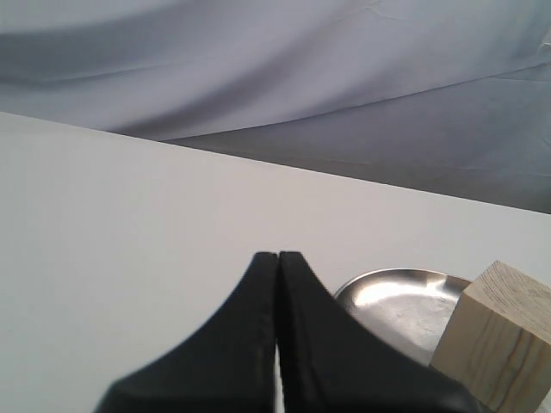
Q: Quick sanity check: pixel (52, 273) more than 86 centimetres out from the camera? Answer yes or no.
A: no
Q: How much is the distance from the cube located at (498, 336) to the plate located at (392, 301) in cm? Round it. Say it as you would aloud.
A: twelve centimetres
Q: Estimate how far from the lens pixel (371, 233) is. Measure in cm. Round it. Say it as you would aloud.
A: fifty-two centimetres
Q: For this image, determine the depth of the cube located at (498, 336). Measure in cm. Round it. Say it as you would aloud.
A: thirty centimetres
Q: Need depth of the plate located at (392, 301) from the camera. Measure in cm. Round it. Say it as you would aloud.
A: forty-one centimetres
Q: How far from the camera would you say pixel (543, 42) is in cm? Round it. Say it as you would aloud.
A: eighty-four centimetres
